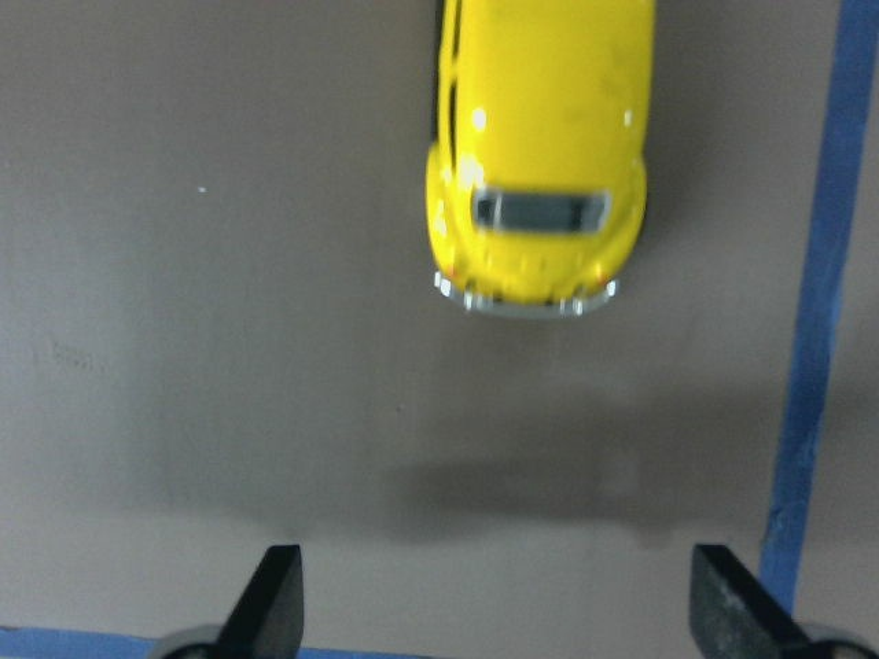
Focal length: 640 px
how far sideways is the car at (539, 153) from the tool tip
right 0.2 in
